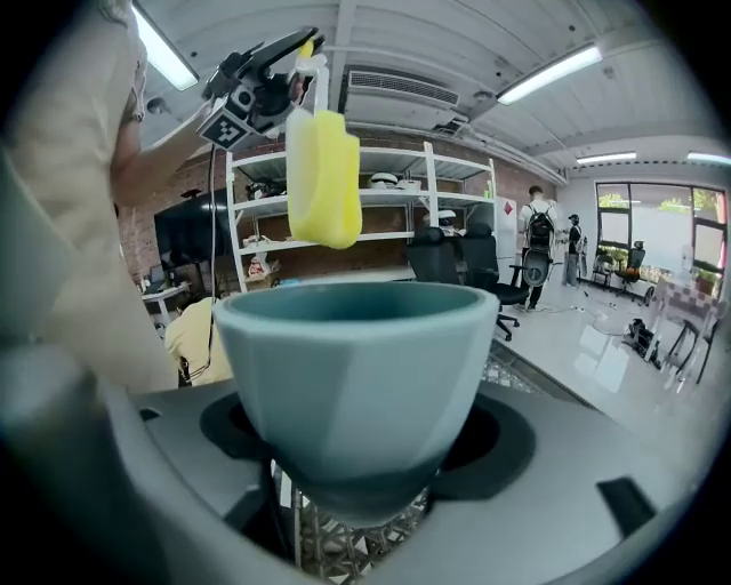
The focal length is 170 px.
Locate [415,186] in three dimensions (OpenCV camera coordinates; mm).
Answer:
(558, -1097, 1651)

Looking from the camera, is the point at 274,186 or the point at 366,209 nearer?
the point at 274,186

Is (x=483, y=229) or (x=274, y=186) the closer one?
(x=274, y=186)

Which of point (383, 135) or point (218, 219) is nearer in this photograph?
point (218, 219)

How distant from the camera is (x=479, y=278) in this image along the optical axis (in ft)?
4.431

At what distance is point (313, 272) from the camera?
220.9 cm

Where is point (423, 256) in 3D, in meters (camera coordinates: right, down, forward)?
(0.578, -0.315, 1.594)

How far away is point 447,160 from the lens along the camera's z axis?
1.549m

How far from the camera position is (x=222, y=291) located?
181.9 centimetres

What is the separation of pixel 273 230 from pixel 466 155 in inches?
126.01

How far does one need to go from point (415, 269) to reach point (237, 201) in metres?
2.298

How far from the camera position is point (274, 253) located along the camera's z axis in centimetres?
204.2

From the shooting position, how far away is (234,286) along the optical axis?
2044 millimetres

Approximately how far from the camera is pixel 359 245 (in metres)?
2.249

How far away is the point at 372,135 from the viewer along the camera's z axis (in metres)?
1.889

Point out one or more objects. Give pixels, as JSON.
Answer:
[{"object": "teal cup", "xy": [355, 371]}]

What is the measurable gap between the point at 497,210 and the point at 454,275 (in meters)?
1.318

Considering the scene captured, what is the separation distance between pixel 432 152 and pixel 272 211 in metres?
1.908
